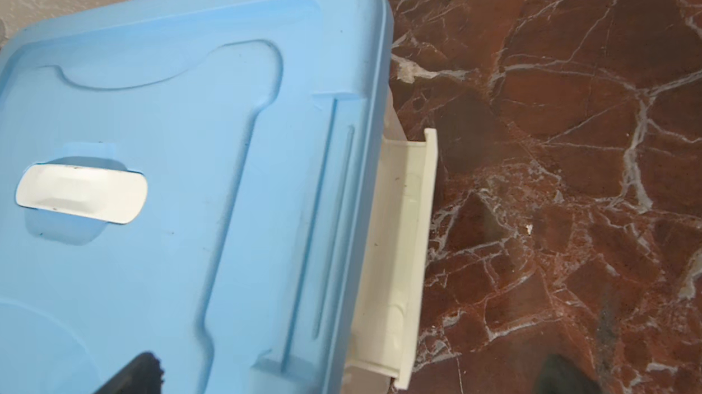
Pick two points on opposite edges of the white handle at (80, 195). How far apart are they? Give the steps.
Actual size ≈ 2.4 cm
Opposite edges: (77, 215), (85, 167)
Size in the image = √((85 - 77)² + (215 - 167)²) = 49 px
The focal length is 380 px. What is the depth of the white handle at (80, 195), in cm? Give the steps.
Depth = focal length · actual size / size in the image = 380 · 2.4 / 49 = 18.6 cm
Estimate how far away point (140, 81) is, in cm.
21.6
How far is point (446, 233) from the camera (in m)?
0.29
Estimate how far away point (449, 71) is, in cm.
34.0
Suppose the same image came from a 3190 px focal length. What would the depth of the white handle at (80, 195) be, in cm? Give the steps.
Depth = focal length · actual size / size in the image = 3190 · 2.4 / 49 = 156.2 cm
